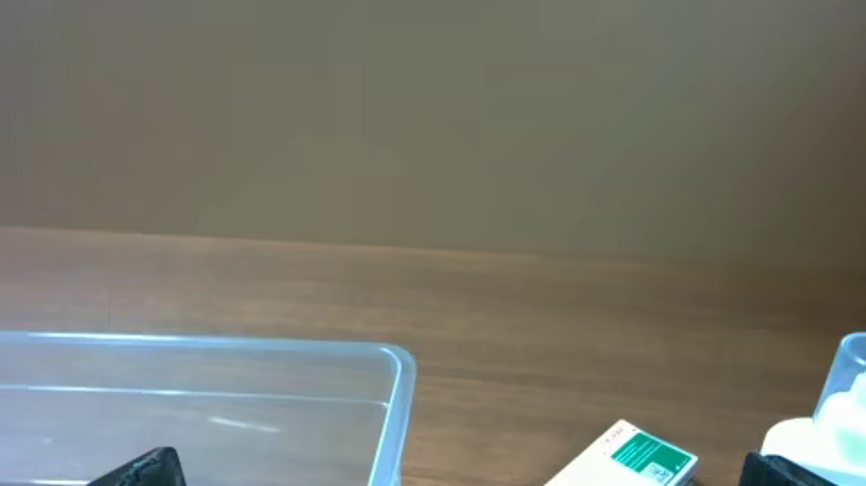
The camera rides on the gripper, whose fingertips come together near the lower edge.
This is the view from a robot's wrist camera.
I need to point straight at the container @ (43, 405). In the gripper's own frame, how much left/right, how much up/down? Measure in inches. It's 9.7 in to the left and 5.2 in down in the gripper's frame.
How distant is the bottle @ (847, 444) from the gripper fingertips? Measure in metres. About 0.196 m.
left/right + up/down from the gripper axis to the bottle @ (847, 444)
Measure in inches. The in-plane displacement from the gripper axis to the bottle @ (847, 444) amounts to 5.7 in to the right and 3.3 in down.
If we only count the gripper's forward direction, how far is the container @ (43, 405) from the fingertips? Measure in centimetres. About 18.6 cm, forward only.
